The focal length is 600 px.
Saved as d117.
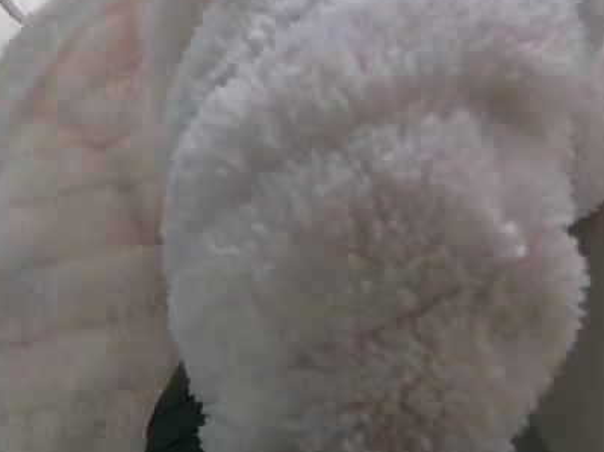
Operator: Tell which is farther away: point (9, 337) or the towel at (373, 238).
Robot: Point (9, 337)
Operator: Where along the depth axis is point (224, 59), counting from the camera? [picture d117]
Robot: 61mm
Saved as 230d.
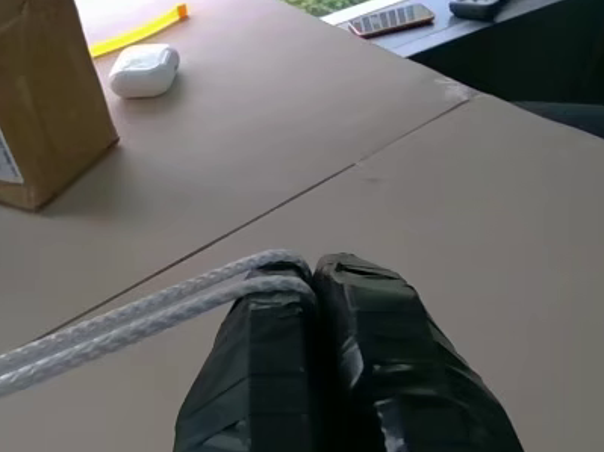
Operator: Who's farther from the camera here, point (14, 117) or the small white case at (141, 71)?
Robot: The small white case at (141, 71)
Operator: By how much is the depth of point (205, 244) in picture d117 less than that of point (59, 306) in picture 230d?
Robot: 208mm
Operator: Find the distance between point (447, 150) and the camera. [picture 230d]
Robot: 324mm
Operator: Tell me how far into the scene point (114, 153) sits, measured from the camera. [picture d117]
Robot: 98mm
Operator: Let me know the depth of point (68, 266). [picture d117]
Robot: 92mm
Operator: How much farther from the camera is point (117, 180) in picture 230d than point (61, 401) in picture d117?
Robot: 258mm
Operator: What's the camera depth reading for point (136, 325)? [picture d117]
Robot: 87mm
